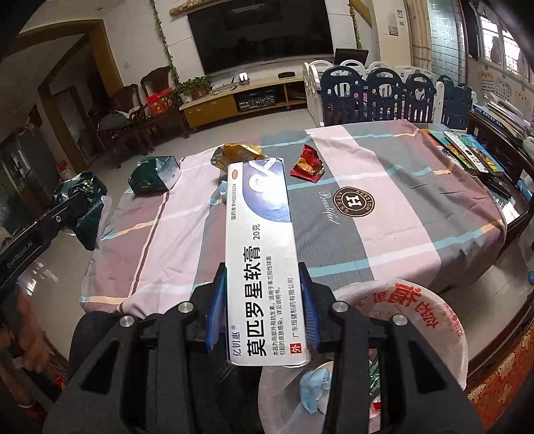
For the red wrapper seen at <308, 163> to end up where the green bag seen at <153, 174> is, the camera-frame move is 412 mm left, 4 mm down and 55 mm forward.
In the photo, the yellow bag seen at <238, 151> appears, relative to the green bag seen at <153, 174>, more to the right.
